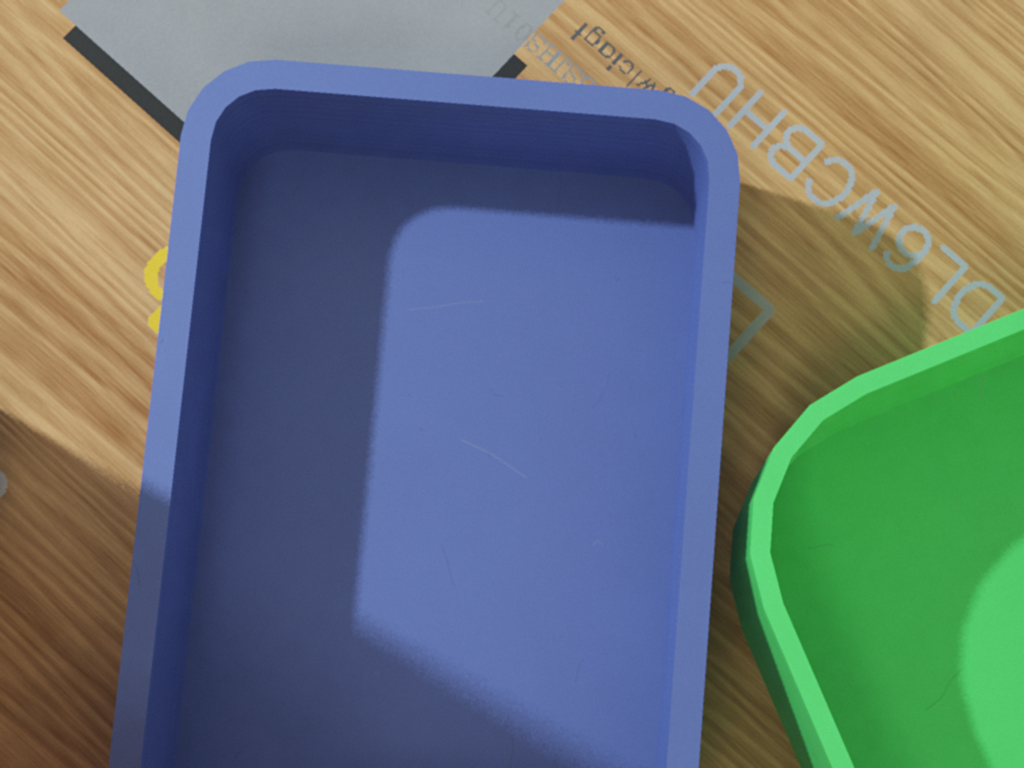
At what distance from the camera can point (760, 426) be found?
51.2cm

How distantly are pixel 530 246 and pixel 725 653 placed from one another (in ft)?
0.313

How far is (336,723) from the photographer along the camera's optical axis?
0.498m

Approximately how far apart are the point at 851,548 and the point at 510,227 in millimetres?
99

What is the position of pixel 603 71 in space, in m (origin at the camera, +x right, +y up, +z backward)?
(0.020, 0.068, -0.526)

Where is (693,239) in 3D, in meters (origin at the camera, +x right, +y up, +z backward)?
(0.039, 0.031, -0.516)

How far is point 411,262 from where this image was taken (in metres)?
0.516

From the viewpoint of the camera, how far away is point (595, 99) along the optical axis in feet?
1.564

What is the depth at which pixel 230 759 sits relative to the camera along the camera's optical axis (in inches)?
19.56

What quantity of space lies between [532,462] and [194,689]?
84mm

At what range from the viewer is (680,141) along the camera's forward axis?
48.4 centimetres

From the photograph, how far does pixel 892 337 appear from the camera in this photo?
515mm

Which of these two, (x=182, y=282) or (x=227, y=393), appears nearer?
(x=182, y=282)

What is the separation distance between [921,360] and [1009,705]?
0.082 metres

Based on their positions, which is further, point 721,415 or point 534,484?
point 534,484

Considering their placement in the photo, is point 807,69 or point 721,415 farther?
point 807,69

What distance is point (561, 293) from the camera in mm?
514

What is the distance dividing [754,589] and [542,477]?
6.2 cm

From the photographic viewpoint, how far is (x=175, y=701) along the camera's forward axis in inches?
19.31

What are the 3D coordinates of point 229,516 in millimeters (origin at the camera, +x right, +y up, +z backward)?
(-59, -28, -506)
